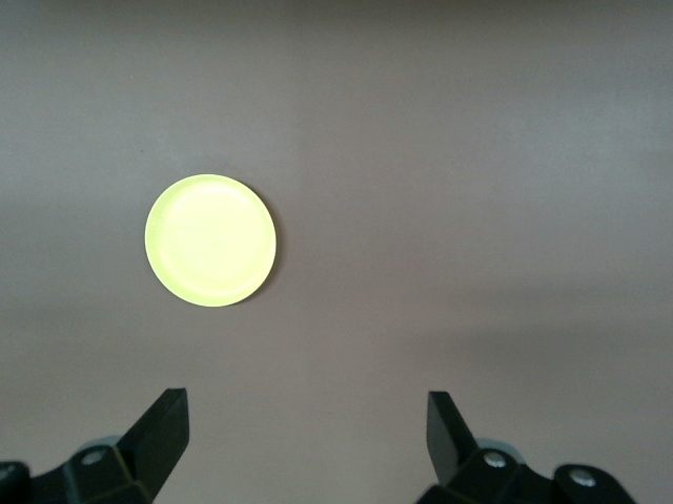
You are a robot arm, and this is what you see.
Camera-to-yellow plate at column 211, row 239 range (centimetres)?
Around 57.6 centimetres

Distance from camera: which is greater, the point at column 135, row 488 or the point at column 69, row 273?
The point at column 69, row 273

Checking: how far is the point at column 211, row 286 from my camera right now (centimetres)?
Around 58.2 centimetres

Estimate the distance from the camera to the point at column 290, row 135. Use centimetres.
Around 56.1 centimetres

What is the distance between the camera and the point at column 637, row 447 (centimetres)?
Around 58.8 centimetres

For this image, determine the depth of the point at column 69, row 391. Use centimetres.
Around 61.4 centimetres

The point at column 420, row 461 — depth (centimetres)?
Around 60.4 centimetres

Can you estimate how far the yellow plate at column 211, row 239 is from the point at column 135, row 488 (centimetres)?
Around 50.9 centimetres

